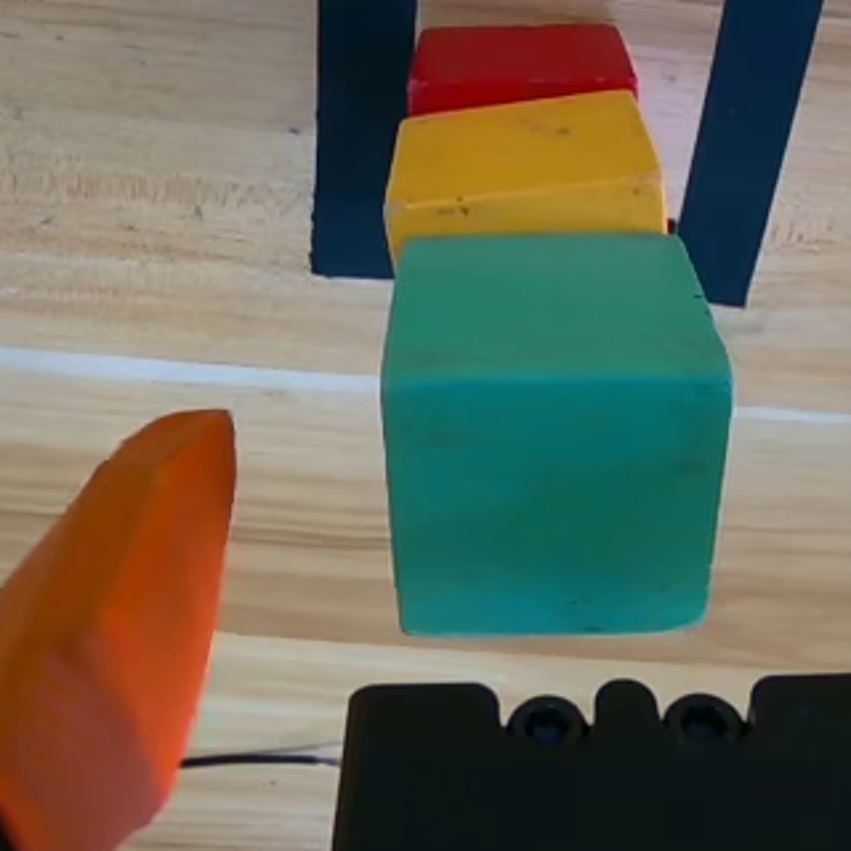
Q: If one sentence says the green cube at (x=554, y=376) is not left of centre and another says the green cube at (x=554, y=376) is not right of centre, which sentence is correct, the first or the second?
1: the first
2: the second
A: 1
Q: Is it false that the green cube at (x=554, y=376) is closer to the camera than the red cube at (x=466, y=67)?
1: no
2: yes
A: 1
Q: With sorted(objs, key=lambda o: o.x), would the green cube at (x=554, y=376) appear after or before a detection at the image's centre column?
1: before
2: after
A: 2
